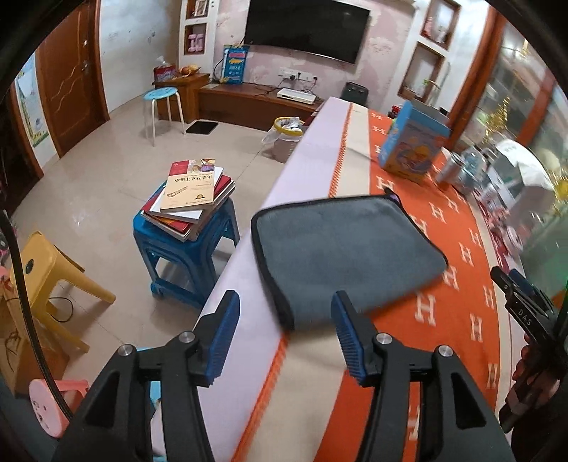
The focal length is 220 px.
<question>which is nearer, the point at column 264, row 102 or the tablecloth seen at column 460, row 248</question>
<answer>The tablecloth seen at column 460, row 248.</answer>
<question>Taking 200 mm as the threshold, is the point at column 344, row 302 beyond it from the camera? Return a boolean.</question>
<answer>False</answer>
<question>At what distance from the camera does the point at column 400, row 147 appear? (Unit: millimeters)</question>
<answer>Approximately 408 mm.</answer>
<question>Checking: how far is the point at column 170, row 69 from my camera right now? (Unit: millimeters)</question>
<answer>Approximately 1565 mm.</answer>
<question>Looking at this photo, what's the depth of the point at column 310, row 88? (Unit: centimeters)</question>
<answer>Approximately 181.9 cm.</answer>
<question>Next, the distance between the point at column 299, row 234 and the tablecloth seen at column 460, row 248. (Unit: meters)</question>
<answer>Approximately 0.379 m.</answer>
